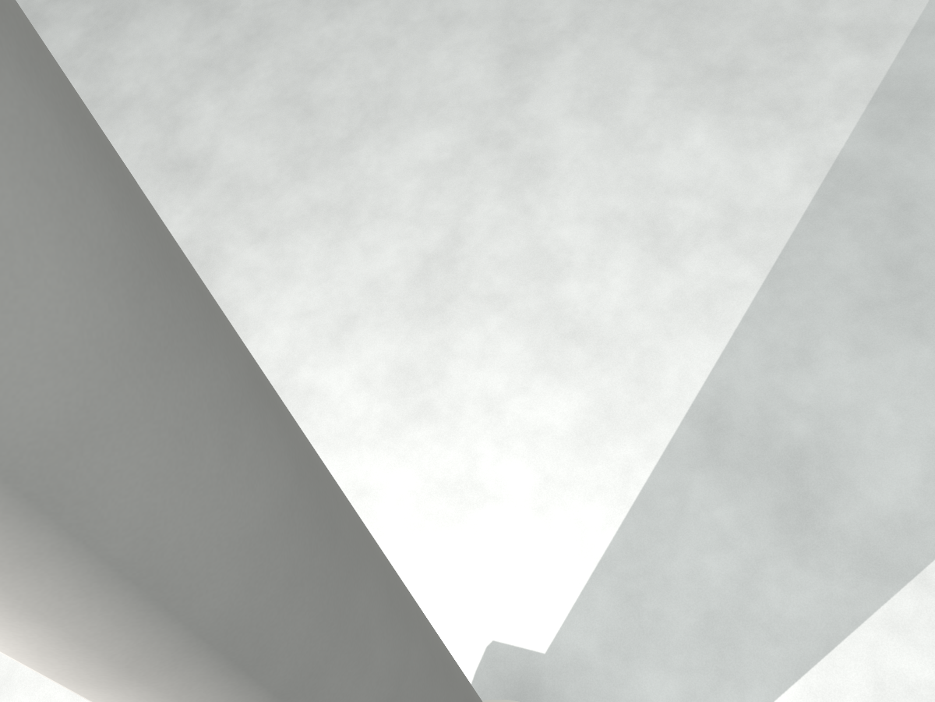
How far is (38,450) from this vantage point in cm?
11.6

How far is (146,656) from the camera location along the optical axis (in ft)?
0.517

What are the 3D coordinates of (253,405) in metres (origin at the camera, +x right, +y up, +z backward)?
(-0.035, -0.009, -0.158)

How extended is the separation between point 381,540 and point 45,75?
513 millimetres

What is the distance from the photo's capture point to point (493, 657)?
1.819ft

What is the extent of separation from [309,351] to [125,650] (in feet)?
1.740

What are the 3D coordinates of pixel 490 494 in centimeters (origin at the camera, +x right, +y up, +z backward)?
(1.4, -8.9, -59.9)

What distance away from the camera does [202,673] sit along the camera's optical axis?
170 millimetres

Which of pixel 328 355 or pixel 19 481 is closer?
pixel 19 481

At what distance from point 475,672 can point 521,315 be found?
0.760 ft

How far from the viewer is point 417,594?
0.582 m

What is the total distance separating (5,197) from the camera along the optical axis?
10.2 cm

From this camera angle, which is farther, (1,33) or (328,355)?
(328,355)

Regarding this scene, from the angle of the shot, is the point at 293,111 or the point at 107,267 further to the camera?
the point at 293,111

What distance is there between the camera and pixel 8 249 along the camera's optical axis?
4.04 inches

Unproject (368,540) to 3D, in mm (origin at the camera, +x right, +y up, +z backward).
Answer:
(-23, -43, -221)

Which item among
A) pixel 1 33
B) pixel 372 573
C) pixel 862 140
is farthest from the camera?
pixel 862 140

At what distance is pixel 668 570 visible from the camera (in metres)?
0.552

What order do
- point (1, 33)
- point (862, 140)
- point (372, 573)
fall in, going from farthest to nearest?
point (862, 140), point (372, 573), point (1, 33)

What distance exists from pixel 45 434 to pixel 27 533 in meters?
0.017

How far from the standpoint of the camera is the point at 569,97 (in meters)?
0.723

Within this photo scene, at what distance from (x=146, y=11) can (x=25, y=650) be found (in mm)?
853

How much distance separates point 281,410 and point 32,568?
0.184 feet
